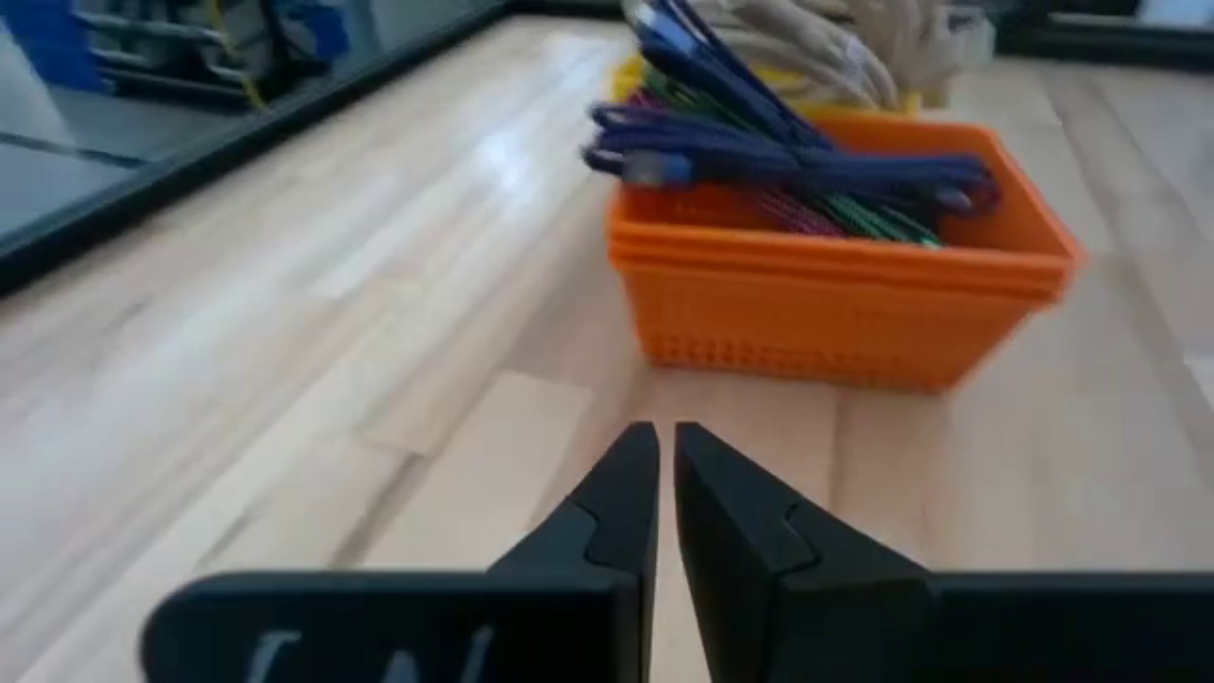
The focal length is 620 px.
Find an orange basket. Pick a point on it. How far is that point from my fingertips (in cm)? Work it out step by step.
Where the fingertips would meet: at (669, 454), depth: about 11.0 cm
Orange basket: at (854, 312), depth: about 21.6 cm
Forward = object depth - fingertip depth = 21.6 - 11.0 = 10.6 cm
Right of the fingertips: about 7.5 cm
Down from the fingertips: about -3.1 cm
Total distance = sqrt(forward^2 + right^2 + down^2) = sqrt(10.6^2 + 7.5^2 + (-3.1)^2) = 13.3 cm
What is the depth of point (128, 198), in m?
0.35
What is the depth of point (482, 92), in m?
0.51
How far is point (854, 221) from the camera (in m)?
0.23
